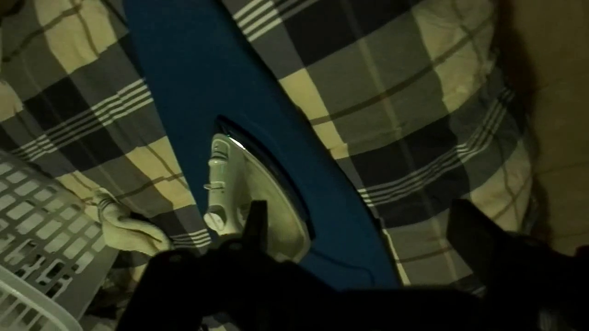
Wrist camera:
Query: Give an estimate of the distance between pixel [416, 253] and pixel [559, 114]. Report lengths in inches.
Result: About 27.5 in apart.
Query: dist pixel [47, 289] to pixel [34, 281] (inches)?
Result: 1.1 in
Query: what's the real distance pixel [434, 101] to pixel [193, 166]
Report lengths in inches.
Result: Looks like 15.5 in.
